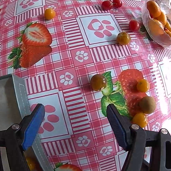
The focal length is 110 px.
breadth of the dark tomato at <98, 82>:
0.9 in
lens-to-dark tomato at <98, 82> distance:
5.3 in
